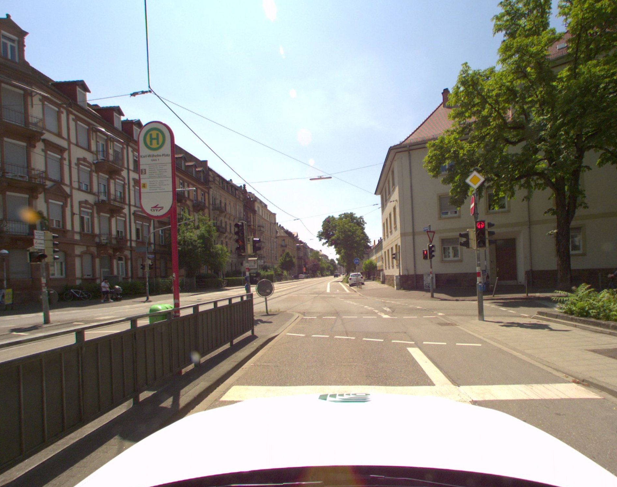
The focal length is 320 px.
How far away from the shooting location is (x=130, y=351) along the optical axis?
356cm

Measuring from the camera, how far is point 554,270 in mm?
17566

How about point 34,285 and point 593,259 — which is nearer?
point 593,259

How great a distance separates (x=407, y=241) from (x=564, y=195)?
9.68 m

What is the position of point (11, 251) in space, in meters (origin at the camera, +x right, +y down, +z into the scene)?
(-19.98, 0.70, 23.86)

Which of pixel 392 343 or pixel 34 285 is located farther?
pixel 34 285

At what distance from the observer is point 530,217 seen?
18.5 m

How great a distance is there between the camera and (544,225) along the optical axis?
18124mm

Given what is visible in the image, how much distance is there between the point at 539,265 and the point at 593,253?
8.74 ft

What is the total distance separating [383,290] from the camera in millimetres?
23827

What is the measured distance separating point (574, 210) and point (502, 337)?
1232 centimetres

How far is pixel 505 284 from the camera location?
19.6 m

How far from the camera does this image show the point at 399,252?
2299 cm

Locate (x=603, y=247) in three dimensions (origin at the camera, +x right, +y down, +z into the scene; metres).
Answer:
(16.51, 0.19, 16.17)

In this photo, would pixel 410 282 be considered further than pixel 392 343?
Yes

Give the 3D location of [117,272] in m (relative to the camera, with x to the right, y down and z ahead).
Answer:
(-18.05, 2.90, 32.30)

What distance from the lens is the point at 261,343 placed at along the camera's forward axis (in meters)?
6.65

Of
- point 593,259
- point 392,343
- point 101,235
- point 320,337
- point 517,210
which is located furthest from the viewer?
point 101,235

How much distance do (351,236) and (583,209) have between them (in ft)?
118

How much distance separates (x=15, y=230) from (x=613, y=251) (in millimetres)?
37514

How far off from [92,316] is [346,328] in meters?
12.1

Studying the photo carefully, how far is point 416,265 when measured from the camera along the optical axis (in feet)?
72.8

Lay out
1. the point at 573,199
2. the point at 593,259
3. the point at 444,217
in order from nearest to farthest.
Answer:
the point at 573,199 < the point at 593,259 < the point at 444,217
